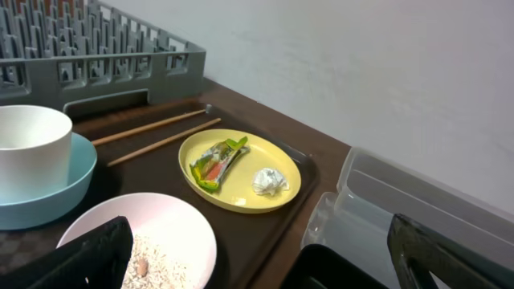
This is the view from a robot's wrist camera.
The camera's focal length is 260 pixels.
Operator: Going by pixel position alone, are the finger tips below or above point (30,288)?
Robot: The finger tips appear above point (30,288) in the picture.
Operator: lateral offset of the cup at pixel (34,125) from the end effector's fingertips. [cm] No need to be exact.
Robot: 21 centimetres to the left.
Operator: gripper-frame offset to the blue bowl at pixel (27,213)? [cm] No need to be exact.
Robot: In the gripper's frame, the offset from the fingertips to the blue bowl at pixel (27,213) is 20 centimetres to the left, 8 centimetres down and 11 centimetres forward.
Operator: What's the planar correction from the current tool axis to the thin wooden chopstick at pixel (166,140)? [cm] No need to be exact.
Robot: Go 14 centimetres to the left and 10 centimetres down.
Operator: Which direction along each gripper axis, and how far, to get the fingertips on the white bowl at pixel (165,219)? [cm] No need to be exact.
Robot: In the gripper's own frame, the offset from the fingertips to the white bowl at pixel (165,219) is 9 centimetres to the left, 10 centimetres down and 13 centimetres forward.
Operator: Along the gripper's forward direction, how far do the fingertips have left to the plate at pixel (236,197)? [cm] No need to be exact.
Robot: 21 centimetres more.
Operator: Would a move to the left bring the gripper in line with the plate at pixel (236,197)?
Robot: Yep.
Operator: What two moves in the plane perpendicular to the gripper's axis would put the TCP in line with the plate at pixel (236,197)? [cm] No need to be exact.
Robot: In the gripper's frame, pointing the fingers straight at the plate at pixel (236,197) calls for a shift of 3 centimetres to the left and 14 centimetres down.
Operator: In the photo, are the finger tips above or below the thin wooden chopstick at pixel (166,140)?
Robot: The finger tips appear below the thin wooden chopstick at pixel (166,140) in the photo.
